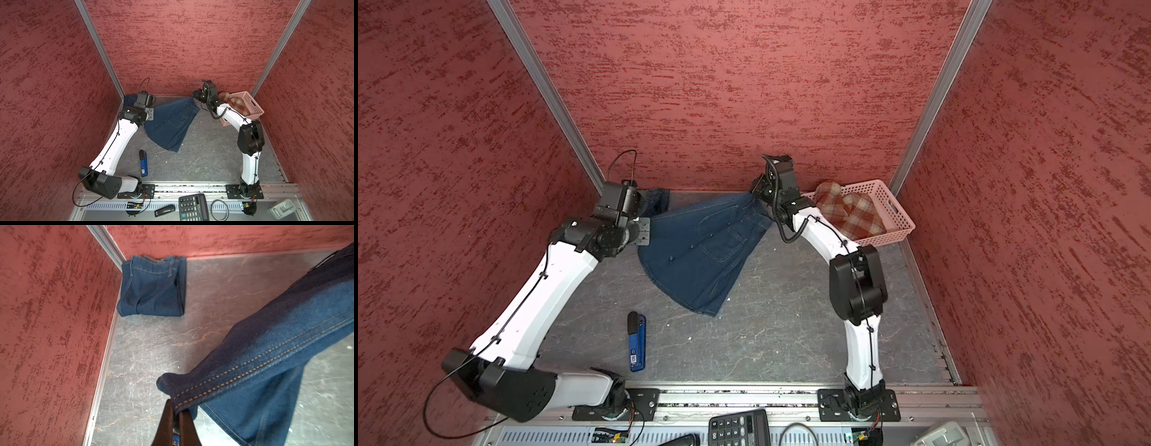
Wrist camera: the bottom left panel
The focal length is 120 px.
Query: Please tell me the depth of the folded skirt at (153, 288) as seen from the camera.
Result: Around 41.7 centimetres.
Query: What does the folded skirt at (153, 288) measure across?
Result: Around 22.7 centimetres.
